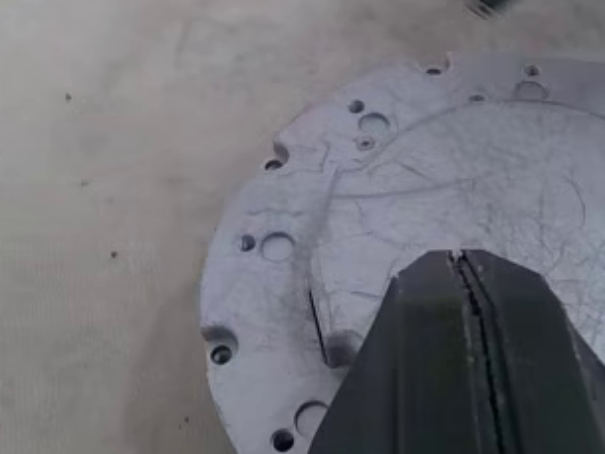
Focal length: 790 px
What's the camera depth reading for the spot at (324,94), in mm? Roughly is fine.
About 171 millimeters.
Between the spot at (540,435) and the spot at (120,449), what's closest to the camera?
The spot at (540,435).
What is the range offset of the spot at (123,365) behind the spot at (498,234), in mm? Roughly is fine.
About 28 millimeters.
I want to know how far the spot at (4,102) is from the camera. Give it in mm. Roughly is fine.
About 175 millimeters.
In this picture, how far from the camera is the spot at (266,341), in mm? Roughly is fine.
About 113 millimeters.
